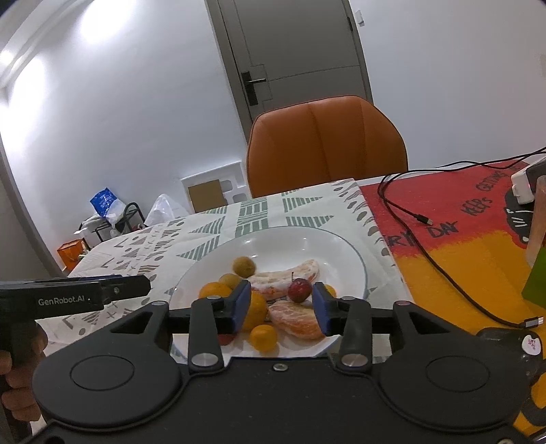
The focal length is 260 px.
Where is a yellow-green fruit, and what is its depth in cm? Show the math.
Position in the image: (243, 267)
Endpoints: (233, 260), (254, 273)
Size in pixels = √((254 − 233)² + (273 − 260)²) = 25 px
True size ≈ 2.9 cm
Depth = focal length × true size ÷ size in pixels = 260 × 2.9 ÷ 25 = 30.2 cm
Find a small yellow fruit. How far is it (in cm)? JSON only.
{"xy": [262, 338], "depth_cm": 20.7}
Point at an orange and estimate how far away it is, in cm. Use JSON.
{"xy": [215, 289], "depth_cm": 22.7}
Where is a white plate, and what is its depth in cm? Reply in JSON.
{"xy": [275, 248], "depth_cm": 32.2}
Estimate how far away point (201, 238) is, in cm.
43.6
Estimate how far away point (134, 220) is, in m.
1.839
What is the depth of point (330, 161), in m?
0.762
